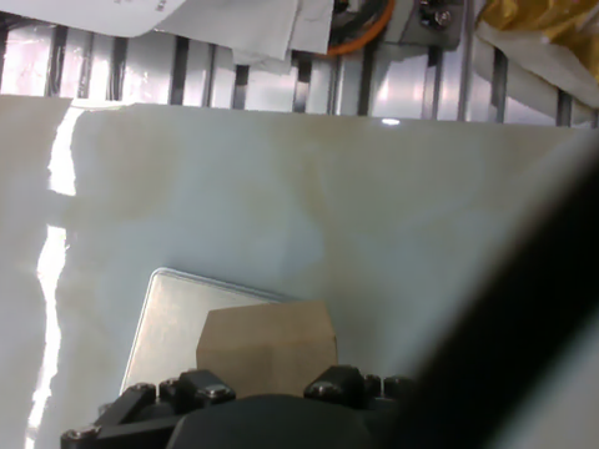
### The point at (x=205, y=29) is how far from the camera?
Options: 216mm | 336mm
336mm

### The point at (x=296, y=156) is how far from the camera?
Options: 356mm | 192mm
356mm

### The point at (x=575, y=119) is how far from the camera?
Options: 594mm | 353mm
353mm

